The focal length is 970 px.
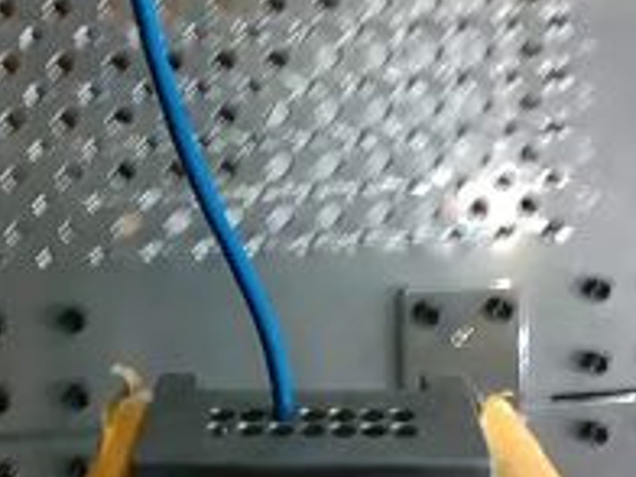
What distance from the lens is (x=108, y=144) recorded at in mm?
371

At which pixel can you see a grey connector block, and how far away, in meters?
[319, 459], 0.107 meters

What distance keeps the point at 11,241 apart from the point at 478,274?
0.184 metres

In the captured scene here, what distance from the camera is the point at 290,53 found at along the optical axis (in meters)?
0.377

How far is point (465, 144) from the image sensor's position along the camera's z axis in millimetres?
390

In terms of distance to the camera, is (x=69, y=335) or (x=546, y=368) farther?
(x=546, y=368)

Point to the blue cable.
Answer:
[206,193]

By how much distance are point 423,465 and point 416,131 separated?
28.9cm

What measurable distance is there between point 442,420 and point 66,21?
29.0cm

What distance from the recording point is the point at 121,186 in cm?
37.3

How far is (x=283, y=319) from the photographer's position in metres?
0.387

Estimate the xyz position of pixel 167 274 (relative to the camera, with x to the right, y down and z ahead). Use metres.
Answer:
(-0.059, 0.014, 0.378)

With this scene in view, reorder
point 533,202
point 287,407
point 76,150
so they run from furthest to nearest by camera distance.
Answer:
point 533,202, point 76,150, point 287,407

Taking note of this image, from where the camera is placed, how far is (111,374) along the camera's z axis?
0.379 meters

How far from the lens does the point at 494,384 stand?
1.301 ft

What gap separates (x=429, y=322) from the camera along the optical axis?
392 millimetres

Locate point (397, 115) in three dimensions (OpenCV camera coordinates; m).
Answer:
(0.031, -0.048, 0.385)

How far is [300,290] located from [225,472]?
0.281 m

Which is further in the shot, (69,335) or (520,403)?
(520,403)
